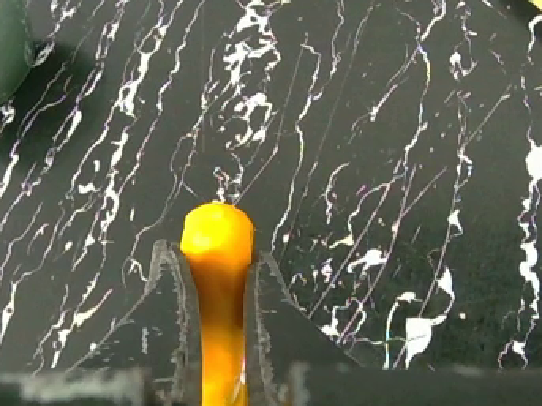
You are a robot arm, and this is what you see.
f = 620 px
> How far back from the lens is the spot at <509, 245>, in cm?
around 30.5 cm
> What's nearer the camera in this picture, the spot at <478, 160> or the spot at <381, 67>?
the spot at <478, 160>
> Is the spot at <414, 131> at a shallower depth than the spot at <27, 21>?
yes
